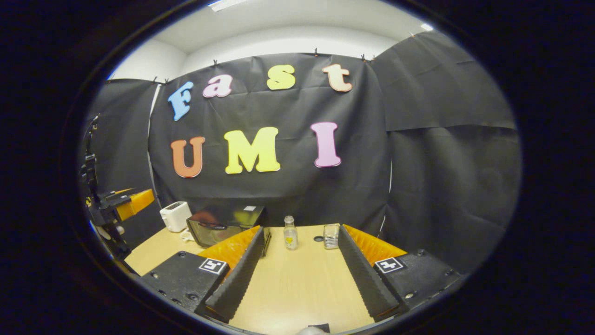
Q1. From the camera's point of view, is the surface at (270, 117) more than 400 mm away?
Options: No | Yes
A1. Yes

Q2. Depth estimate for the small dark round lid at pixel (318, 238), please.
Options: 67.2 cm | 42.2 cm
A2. 67.2 cm

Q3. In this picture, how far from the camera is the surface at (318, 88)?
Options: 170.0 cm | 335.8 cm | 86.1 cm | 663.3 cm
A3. 86.1 cm

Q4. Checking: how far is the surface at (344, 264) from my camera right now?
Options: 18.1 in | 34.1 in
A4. 18.1 in

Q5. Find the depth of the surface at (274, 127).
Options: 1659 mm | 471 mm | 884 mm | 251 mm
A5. 884 mm

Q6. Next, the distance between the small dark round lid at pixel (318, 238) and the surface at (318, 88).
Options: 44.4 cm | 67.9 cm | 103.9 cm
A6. 103.9 cm

